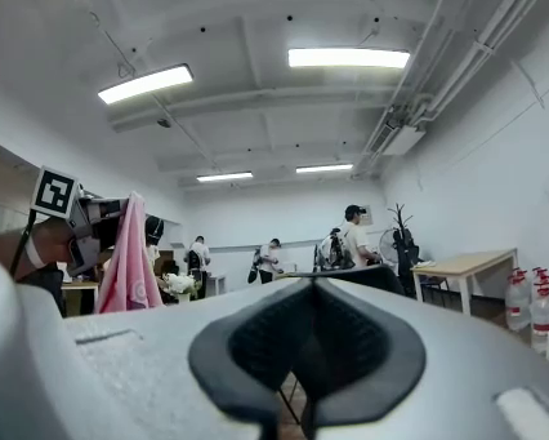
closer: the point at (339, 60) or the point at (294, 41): the point at (339, 60)
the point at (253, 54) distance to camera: 6.8 feet
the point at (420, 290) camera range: 7.5 feet
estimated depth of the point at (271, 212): 18.5 feet
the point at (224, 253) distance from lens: 18.7 feet
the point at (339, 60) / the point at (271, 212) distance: 14.7 feet
